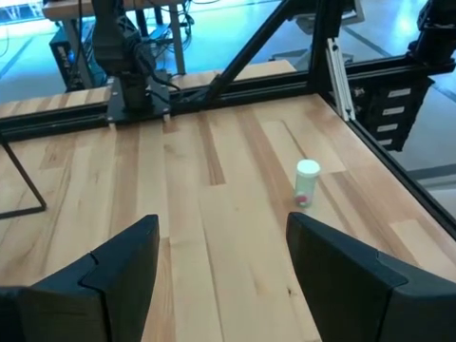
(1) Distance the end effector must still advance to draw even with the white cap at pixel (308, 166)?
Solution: Still 25.8cm.
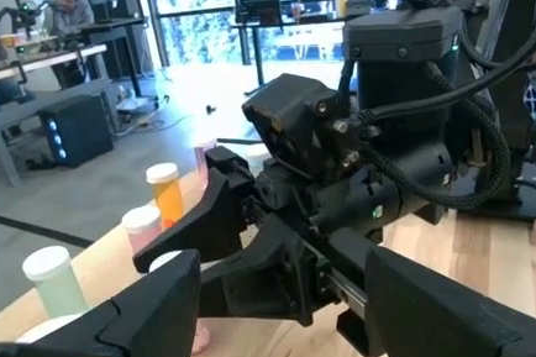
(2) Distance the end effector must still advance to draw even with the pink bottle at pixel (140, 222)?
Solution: Still 15.3cm.
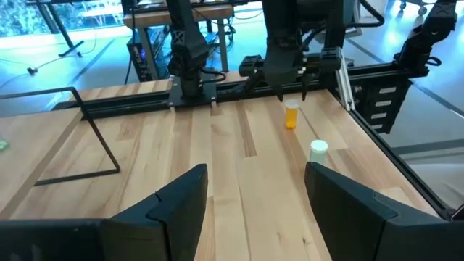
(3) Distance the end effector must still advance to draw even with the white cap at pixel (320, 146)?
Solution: Still 25.2cm.
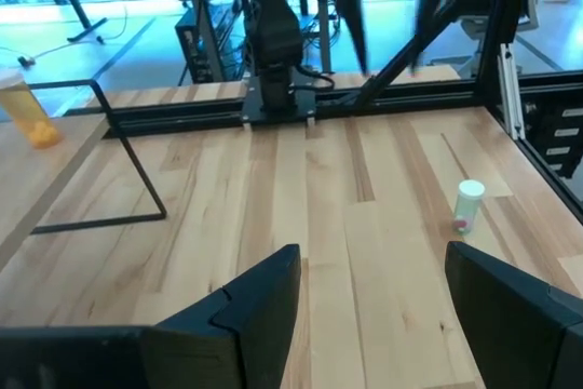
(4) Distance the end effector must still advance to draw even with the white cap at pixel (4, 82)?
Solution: Still 18.9cm.
